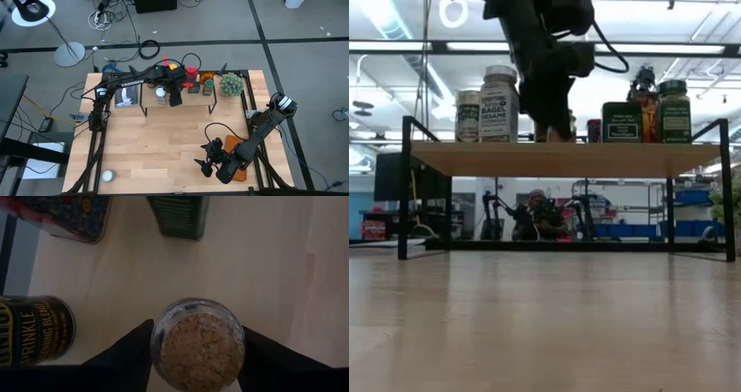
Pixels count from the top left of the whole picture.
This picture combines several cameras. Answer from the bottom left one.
**Question:** Which of the green tin at (179,213) and point (312,314) is at the front, depth-wise?
**Answer:** the green tin at (179,213)

**Question:** Which of point (209,350) and point (53,289) is the camera farther from?
**Answer:** point (53,289)

**Question:** What's the camera depth reading for point (259,350) (cm)?
**Answer:** approximately 7.0 centimeters

**Question:** For this photo, is point (306,247) or point (322,247) closer to the camera?
**Answer:** point (306,247)

